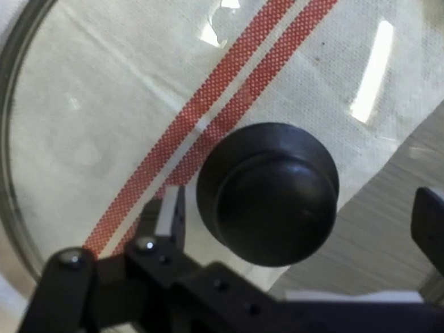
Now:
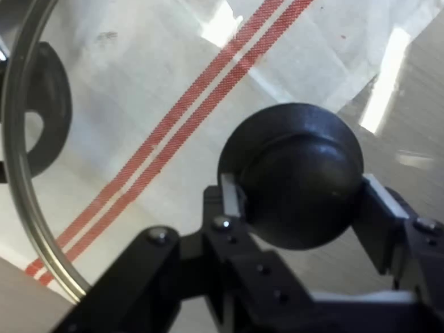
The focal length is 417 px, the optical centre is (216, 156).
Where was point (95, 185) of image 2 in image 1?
[6, 321]
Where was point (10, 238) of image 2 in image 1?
out of view
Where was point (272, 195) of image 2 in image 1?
moved
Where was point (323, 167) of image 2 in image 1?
moved
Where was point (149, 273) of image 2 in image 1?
on the gripper
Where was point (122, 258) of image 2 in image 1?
on the gripper
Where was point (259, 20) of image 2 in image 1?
[233, 65]
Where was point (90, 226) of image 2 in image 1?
out of view
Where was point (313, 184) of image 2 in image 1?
moved
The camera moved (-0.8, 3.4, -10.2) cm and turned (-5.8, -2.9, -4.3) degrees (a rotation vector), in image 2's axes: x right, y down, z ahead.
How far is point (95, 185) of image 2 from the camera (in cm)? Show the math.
Match in image 1: (6, 321)
Lens distortion: small
Corrected for the turn = (6, 321) rotated by (5.8, 2.9, 4.3) degrees = (28, 256)
Shift in y = 256 − 185 = 71 px
Pixels from centre = 256 − 156 = 100 px
Depth = (focal length × move down − pixels from centre × move ahead) / shift = (417 × 3.4 − 100 × (-10.2)) / 71 = (1417.8 − (-1020)) / 71 = 2437.8 / 71 = 34.3 cm
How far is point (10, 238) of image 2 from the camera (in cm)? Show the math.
Match in image 1: out of view, so can't triangulate
Depth ≈ 36.6 cm
